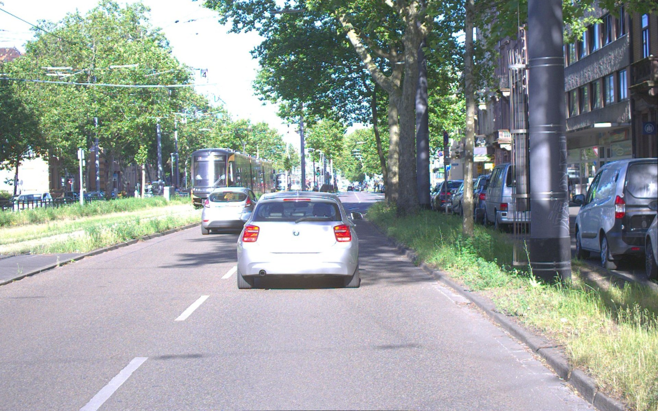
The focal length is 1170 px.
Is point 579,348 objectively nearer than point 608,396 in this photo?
No

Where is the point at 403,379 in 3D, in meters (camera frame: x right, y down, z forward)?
(0.61, 1.40, 9.30)

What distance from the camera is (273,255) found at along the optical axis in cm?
1589

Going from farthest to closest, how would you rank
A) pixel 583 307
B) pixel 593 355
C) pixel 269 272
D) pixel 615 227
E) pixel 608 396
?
pixel 615 227 → pixel 269 272 → pixel 583 307 → pixel 593 355 → pixel 608 396

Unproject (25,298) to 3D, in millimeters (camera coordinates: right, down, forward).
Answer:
(-4124, 1323, 16090)

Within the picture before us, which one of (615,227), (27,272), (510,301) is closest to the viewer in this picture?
(510,301)

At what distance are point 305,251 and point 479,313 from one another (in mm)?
3014

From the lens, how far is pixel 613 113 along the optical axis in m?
54.7

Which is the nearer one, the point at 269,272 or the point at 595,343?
the point at 595,343

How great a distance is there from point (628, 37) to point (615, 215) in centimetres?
3590

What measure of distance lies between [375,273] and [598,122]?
4084 centimetres

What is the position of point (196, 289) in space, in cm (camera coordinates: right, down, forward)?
(-189, 128, 1710)

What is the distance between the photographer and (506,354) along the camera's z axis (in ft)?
34.4

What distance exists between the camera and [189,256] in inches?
985

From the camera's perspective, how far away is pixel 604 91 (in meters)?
57.7

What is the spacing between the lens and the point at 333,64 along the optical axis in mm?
62877

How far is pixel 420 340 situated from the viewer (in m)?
11.5

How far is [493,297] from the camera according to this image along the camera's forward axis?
48.5 ft

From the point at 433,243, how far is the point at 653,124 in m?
27.2

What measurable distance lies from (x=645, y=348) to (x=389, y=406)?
2060mm

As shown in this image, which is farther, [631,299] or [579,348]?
[631,299]

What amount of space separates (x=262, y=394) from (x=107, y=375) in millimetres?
1561

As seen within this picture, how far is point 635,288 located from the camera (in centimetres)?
1432
